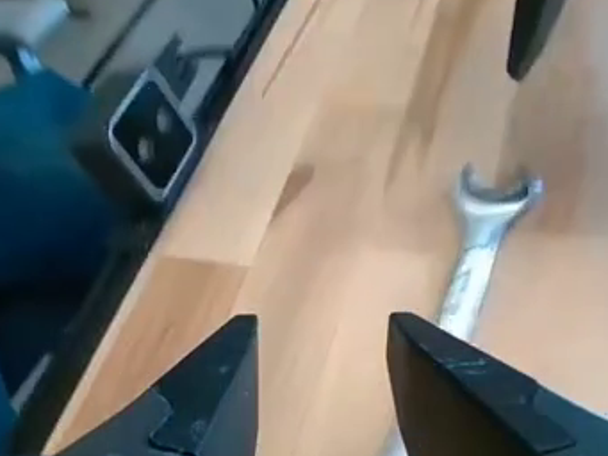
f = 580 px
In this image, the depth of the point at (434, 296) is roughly 0.197 m.
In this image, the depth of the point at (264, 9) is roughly 0.358 m.
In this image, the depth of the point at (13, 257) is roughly 0.586 m.
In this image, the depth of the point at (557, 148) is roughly 0.222 m.
